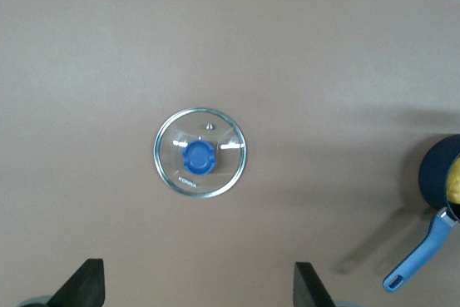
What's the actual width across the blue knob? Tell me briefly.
Something like 5.5 centimetres.
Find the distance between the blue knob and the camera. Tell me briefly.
Maybe 55.8 centimetres.
